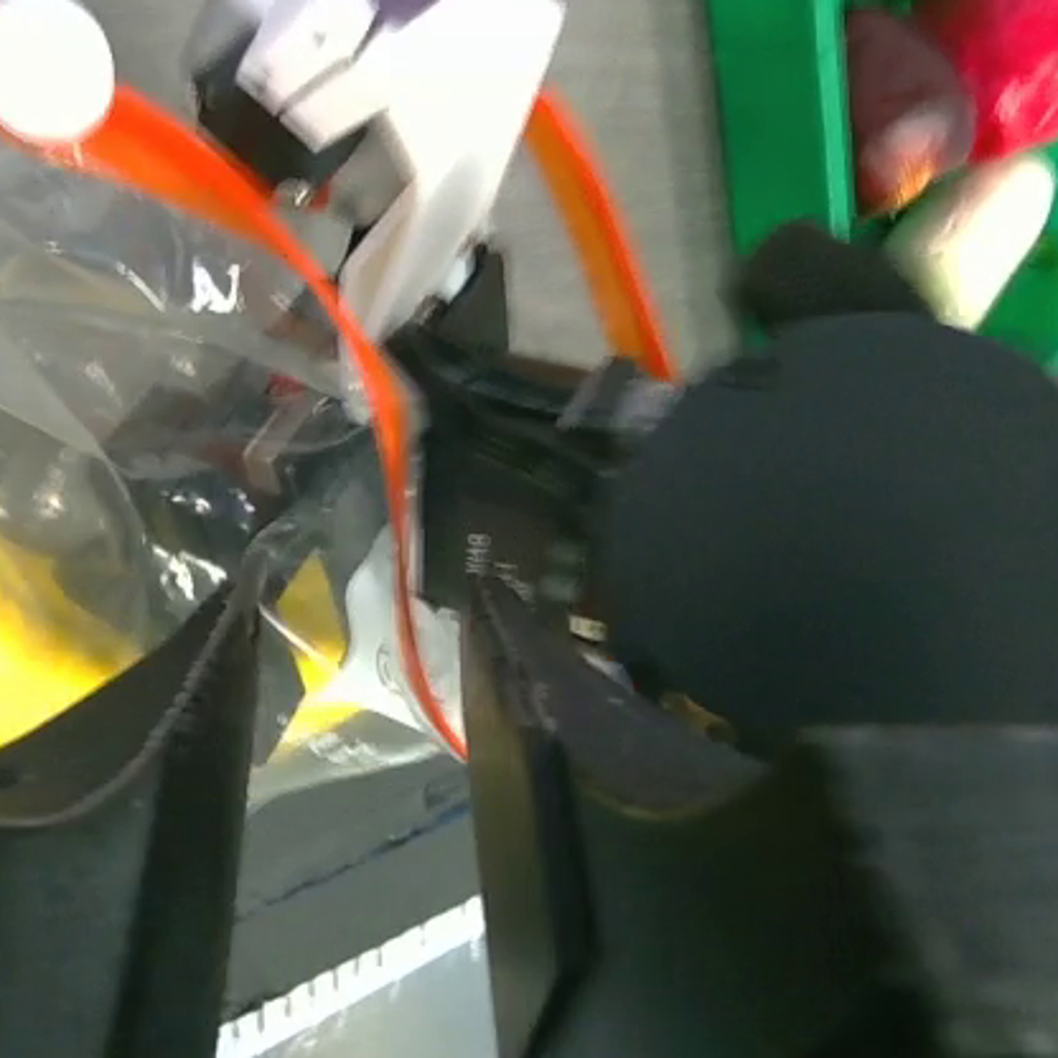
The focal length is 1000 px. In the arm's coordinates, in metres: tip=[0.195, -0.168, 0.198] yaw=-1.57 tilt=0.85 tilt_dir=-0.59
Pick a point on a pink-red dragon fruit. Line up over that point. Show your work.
Pink-red dragon fruit: at (1046, 13)
Spot straight below the gripper: (245, 521)
Offset right in the image ≈ 0.379 m
Offset up in the image ≈ 0.147 m
Image right, in the arm's axes = (cos(yaw), sin(yaw)) = (cos(-1.57), sin(-1.57)) = (0.001, -1.000)
Image up, in the arm's axes = (-sin(yaw), cos(yaw)) = (1.000, 0.001)
Move = offset right × image right + offset up × image up = 0.379 × (0.001, -1.000) + 0.147 × (1.000, 0.001) = (0.147, -0.379) m
Goal = tip + move = (0.195, -0.168) + (0.147, -0.379) = (0.342, -0.547) m
Distance to move = √(0.147² + (-0.379)²) = 0.407 m
Lined up already (within 0.02 m)? 0.407 ≥ 0.02, so no
